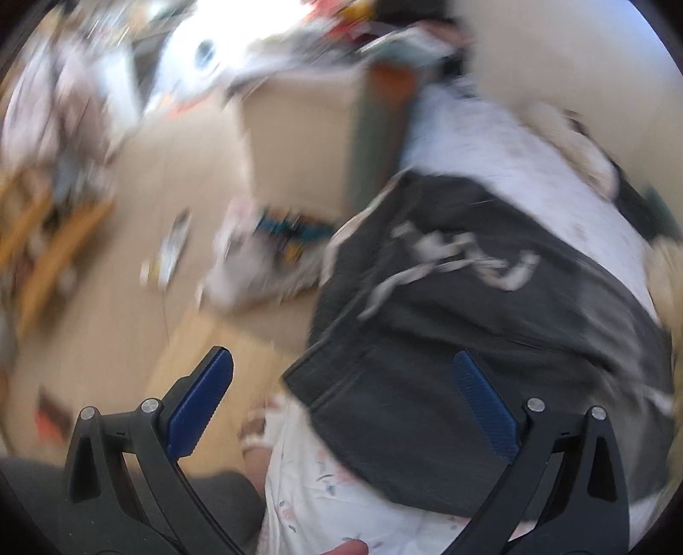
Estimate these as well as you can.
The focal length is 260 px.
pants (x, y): column 491, row 342
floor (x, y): column 128, row 299
